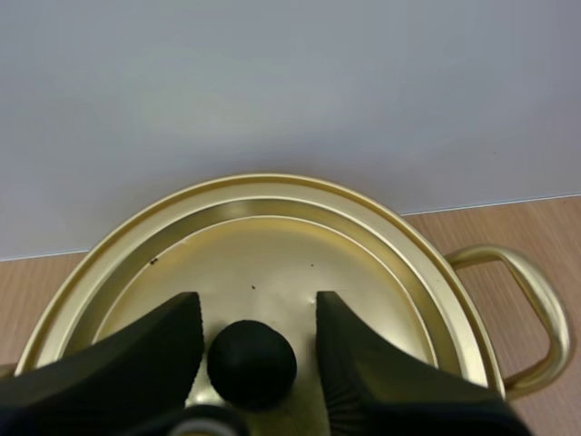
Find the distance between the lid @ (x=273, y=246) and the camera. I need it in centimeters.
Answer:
15.5
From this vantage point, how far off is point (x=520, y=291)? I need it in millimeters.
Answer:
211
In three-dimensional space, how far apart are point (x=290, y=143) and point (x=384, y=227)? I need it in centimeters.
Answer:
5.7
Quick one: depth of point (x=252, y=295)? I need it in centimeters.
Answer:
14.4
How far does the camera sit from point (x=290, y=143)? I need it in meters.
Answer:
0.164
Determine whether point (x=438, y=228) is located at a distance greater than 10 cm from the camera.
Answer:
Yes
